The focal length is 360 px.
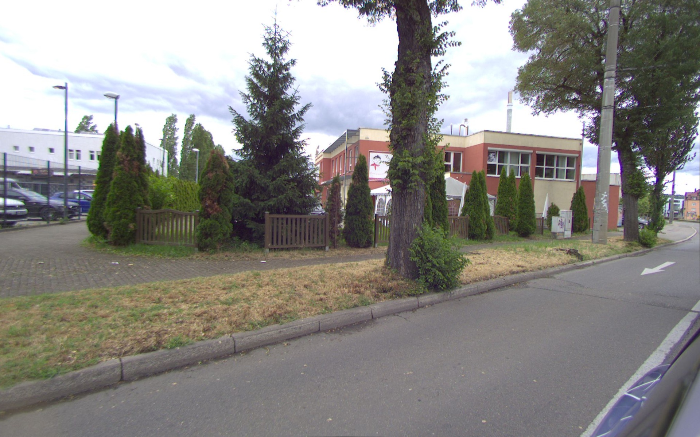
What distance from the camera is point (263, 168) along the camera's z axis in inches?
466

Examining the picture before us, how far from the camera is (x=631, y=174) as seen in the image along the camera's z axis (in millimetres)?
17810

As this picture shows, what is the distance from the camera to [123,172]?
32.8 feet

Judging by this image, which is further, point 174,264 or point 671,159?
point 671,159

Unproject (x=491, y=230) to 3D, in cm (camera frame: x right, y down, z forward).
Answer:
(664, 70, 1645)

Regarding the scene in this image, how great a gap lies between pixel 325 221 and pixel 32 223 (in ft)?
45.2

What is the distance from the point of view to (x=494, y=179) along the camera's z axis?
2663cm

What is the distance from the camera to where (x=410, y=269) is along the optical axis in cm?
652

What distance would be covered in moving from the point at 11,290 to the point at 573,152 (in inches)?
1274

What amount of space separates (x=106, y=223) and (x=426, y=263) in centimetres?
886

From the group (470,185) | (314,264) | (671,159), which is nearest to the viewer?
(314,264)

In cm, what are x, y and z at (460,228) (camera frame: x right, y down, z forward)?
(512, 59, 1606)

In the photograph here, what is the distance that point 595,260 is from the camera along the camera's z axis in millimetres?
11734

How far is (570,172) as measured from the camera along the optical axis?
2895cm

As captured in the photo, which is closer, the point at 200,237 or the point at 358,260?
the point at 358,260

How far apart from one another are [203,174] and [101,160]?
356cm

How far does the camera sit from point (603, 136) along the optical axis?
15989mm

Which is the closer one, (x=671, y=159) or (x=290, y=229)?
(x=290, y=229)

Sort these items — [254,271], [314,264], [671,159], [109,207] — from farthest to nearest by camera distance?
[671,159] → [109,207] → [314,264] → [254,271]

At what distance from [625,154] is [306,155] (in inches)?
637

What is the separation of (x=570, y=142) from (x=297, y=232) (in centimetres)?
2558

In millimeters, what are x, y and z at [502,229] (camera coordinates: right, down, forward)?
(7897, 734, 18113)

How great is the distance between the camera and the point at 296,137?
1271cm
